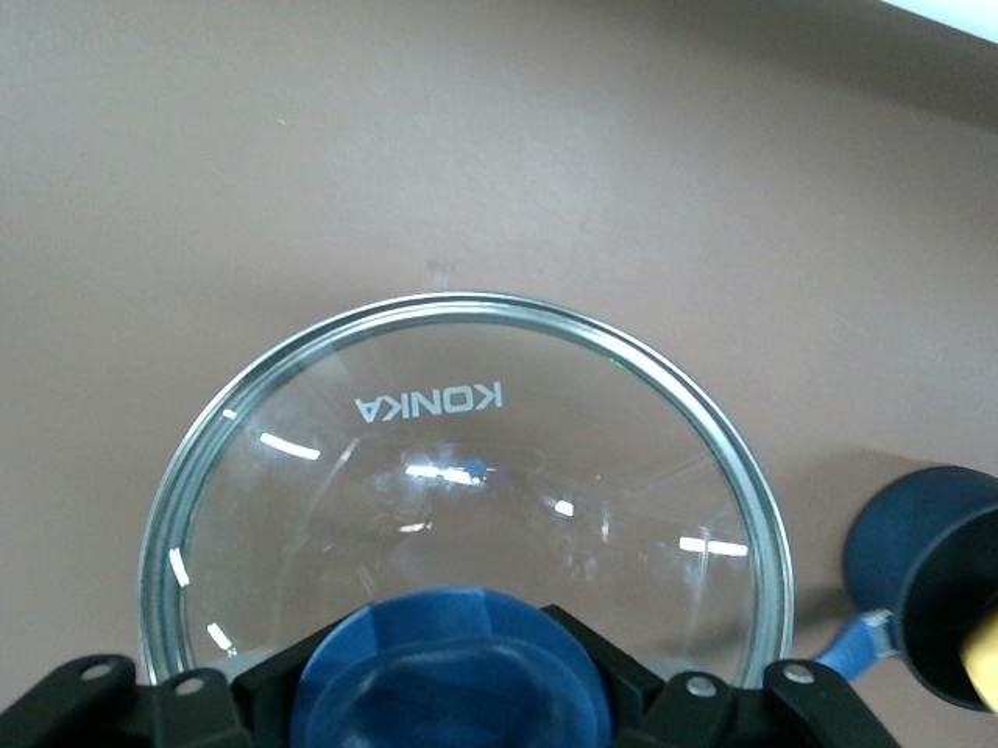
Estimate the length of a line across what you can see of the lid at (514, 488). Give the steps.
Physical span ~ 16.0 cm
Edges: (161, 486), (768, 490)
Span in pixels = sqrt((768 - 161)**2 + (490 - 486)**2) = 607 px
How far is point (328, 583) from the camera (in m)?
0.264
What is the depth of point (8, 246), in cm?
44.7
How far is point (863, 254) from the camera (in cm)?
45.8
